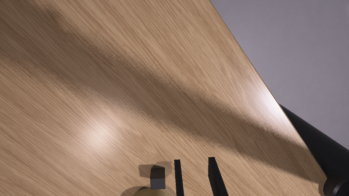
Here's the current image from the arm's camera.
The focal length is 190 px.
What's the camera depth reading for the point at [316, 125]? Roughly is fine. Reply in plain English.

The point at [316, 125] sits about 132 cm away.

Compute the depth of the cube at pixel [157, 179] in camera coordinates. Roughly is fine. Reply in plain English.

Close to 27 cm.

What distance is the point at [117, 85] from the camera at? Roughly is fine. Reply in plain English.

That's 24 cm.

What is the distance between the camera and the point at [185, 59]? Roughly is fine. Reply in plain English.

Its depth is about 23 cm.

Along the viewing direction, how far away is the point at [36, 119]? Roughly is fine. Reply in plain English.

Maybe 25 cm.

